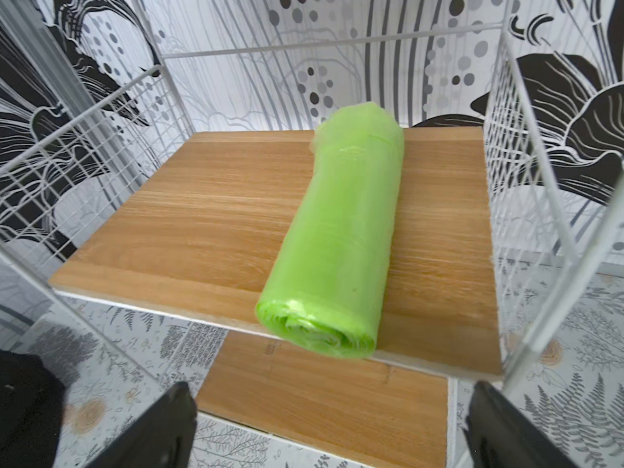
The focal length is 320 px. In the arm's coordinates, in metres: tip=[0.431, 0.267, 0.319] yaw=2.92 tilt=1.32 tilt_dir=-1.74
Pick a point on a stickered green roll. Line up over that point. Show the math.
Stickered green roll: at (321, 298)
Going straight down, the gripper lands at: (352, 449)
Gap right in the picture ~ -0.007 m
Gap up in the picture ~ 0.038 m
Picture right, in the arm's axes = (cos(yaw), sin(yaw)) = (cos(2.92), sin(2.92)) = (-0.976, 0.220)
Picture up, in the arm's axes = (-sin(yaw), cos(yaw)) = (-0.220, -0.976)
Move = gap right * picture right + gap up * picture up = -0.007 * (-0.976, 0.220) + 0.038 * (-0.220, -0.976) = (-0.002, -0.039) m
Target = tip + move = (0.431, 0.267) + (-0.002, -0.039) = (0.429, 0.228) m
Distance to move = sqrt((-0.002)**2 + (-0.039)**2) = 0.039 m
Already lined up (within 0.02 m)? 0.039 >= 0.02, so no
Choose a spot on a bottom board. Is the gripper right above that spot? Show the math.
Bottom board: at (365, 411)
Going straight down, the gripper lands at: (352, 449)
Gap right in the picture ~ -0.012 m (measured in the arm's xy plane; from this camera angle, the point appears right of the landing spot)
Gap up in the picture ~ 0.095 m
Picture right, in the arm's axes = (cos(yaw), sin(yaw)) = (cos(2.92), sin(2.92)) = (-0.976, 0.220)
Picture up, in the arm's axes = (-sin(yaw), cos(yaw)) = (-0.220, -0.976)
Move = gap right * picture right + gap up * picture up = -0.012 * (-0.976, 0.220) + 0.095 * (-0.220, -0.976) = (-0.009, -0.095) m
Target = tip + move = (0.431, 0.267) + (-0.009, -0.095) = (0.422, 0.172) m
Distance to move = sqrt((-0.009)**2 + (-0.095)**2) = 0.095 m
Lined up (within 0.02 m)? 0.095 >= 0.02, so no
